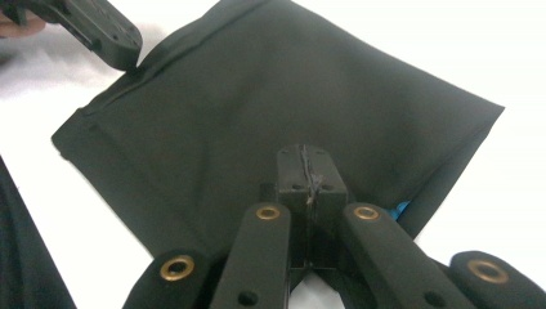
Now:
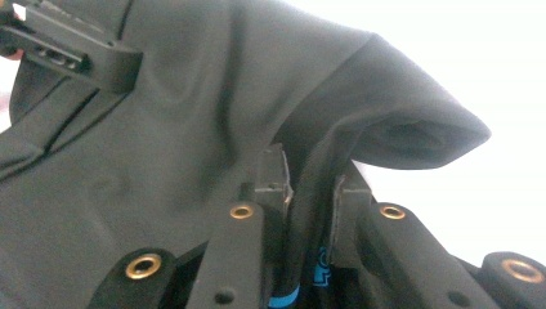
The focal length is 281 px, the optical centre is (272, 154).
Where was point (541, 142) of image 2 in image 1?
[535, 137]
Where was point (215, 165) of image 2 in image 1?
[274, 119]
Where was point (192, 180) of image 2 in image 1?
[255, 129]
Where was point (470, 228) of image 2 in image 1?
[466, 191]
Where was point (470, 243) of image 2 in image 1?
[464, 201]
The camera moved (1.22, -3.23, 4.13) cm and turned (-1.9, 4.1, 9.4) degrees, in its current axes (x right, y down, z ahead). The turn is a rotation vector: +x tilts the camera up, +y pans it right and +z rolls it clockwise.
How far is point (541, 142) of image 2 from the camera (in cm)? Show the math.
Match in image 1: (535, 137)
Lens distortion: small
Without the rotation = (535, 137) rotated by (1.9, -4.1, -9.4) degrees = (494, 90)
Disparity in y = 90 - 142 = -52 px
Pixels from centre = 90 - 154 = -64 px
Depth = (focal length * move down - pixels from centre * move ahead) / disparity = (281 * (-3.23) - (-64) * 4.13) / (-52) = (-907.63 - (-264.32)) / (-52) = -643.31 / (-52) = 12.4 cm
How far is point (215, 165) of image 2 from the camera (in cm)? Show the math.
Match in image 1: (274, 119)
Lens distortion: small
Without the rotation = (274, 119) rotated by (1.9, -4.1, -9.4) degrees = (247, 111)
Disparity in y = 111 - 165 = -54 px
Pixels from centre = 111 - 154 = -43 px
Depth = (focal length * move down - pixels from centre * move ahead) / disparity = (281 * (-3.23) - (-43) * 4.13) / (-54) = (-907.63 - (-177.59)) / (-54) = -730.04 / (-54) = 13.5 cm
